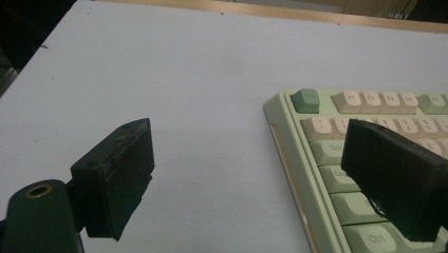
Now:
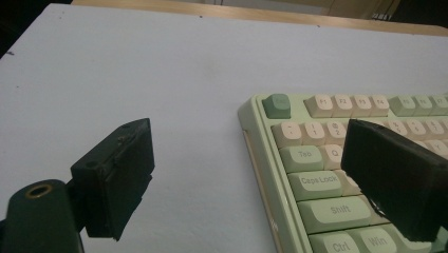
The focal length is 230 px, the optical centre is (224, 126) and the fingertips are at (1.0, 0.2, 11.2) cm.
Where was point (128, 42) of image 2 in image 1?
[152, 38]
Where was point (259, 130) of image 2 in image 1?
[288, 124]
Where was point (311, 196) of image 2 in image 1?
[344, 189]
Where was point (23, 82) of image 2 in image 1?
[55, 75]
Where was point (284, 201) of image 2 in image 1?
[317, 193]
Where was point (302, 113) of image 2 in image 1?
[330, 108]
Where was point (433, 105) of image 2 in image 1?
out of view
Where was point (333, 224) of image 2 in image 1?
[368, 216]
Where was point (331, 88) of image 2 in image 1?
[354, 85]
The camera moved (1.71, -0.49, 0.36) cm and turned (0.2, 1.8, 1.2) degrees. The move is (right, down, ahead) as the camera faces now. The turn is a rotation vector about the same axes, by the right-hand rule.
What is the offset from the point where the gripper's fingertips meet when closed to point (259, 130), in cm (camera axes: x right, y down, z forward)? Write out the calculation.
In image 1: (288, 124)
Lens distortion: small
With the camera's turn undone = (288, 124) rotated by (-0.2, -1.8, -1.2) degrees = (280, 124)
Parallax in x = 280 - 259 = 21 px
Pixels from centre = 280 - 224 = 56 px
Depth = (focal length · move right - pixels from centre · move ahead) / parallax = (230 · 1.71 - 56 · 0.36) / 21 = (393.3 - 20.16) / 21 = 373.14 / 21 = 17.8 cm
Right of the camera = (x - centre x) · depth / focal length = (259 - 224) · 17.8 / 230 = 2.7 cm
Down from the camera = (y - centre y) · depth / focal length = (130 - 126) · 17.8 / 230 = 0.3 cm
Offset = (right, down, depth) - fingertips = (2.7, 0.3, 17.8) - (1.0, 0.2, 11.2) = (1.7, 0.1, 6.6) cm
Would the fingertips close on that exact spot? no
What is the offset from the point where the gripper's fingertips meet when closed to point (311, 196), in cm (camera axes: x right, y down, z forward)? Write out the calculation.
In image 1: (344, 189)
Lens distortion: small
With the camera's turn undone = (344, 189) rotated by (-0.2, -1.8, -1.2) degrees = (336, 186)
Parallax in x = 336 - 311 = 25 px
Pixels from centre = 336 - 224 = 112 px
Depth = (focal length · move right - pixels from centre · move ahead) / parallax = (230 · 1.71 - 112 · 0.36) / 25 = (393.3 - 40.32) / 25 = 352.98 / 25 = 14.1 cm
Right of the camera = (x - centre x) · depth / focal length = (311 - 224) · 14.1 / 230 = 5.3 cm
Down from the camera = (y - centre y) · depth / focal length = (196 - 126) · 14.1 / 230 = 4.3 cm
Offset = (right, down, depth) - fingertips = (5.3, 4.3, 14.1) - (1.0, 0.2, 11.2) = (4.3, 4.1, 2.9) cm
Would the fingertips close on that exact spot? no
